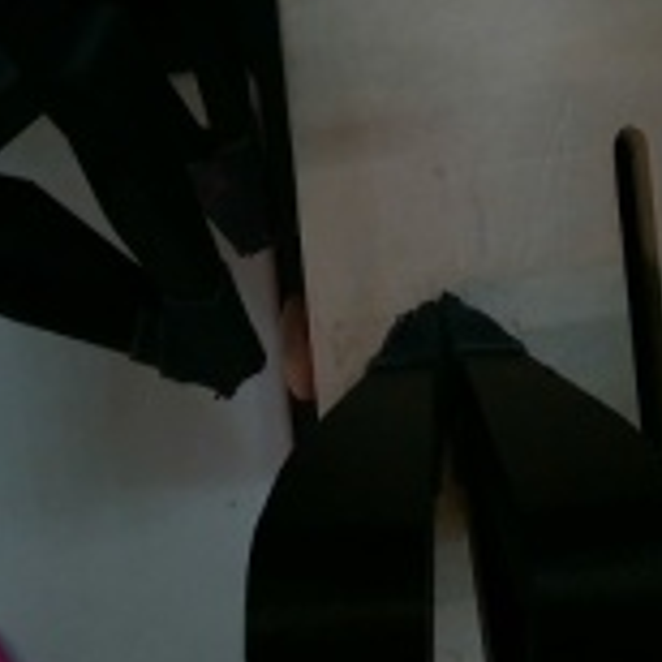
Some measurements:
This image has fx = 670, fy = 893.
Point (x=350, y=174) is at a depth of 13.8 centimeters.
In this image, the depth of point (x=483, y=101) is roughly 13.7 centimeters.
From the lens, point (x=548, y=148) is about 13.7 centimeters away.
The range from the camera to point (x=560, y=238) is 13.8 centimeters.
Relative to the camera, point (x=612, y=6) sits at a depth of 13.5 centimeters.
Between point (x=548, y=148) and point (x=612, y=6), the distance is 2.7 centimeters.
